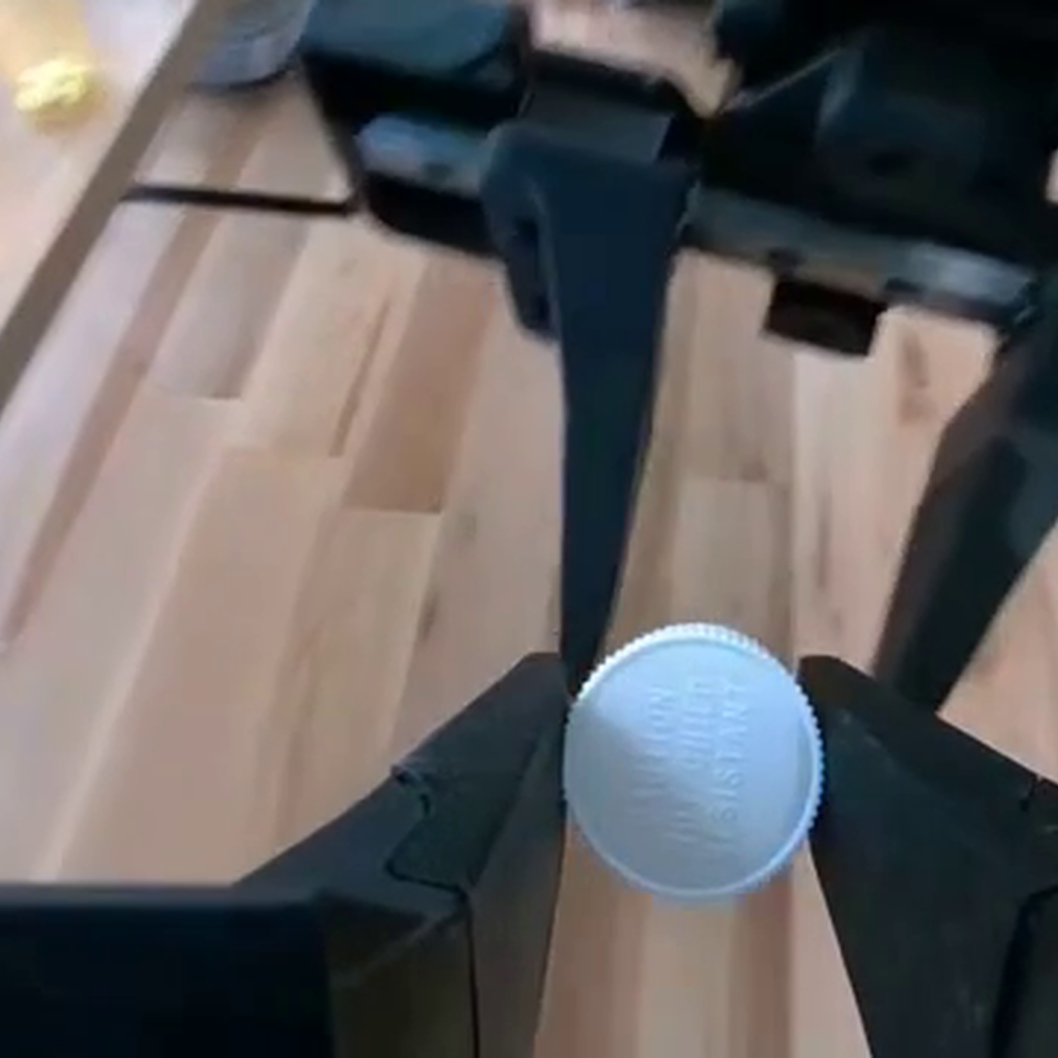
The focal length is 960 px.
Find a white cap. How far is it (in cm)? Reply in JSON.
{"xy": [695, 736], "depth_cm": 9.3}
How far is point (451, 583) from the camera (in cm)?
34.3
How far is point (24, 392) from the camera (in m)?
0.381
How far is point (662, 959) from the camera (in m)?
0.279
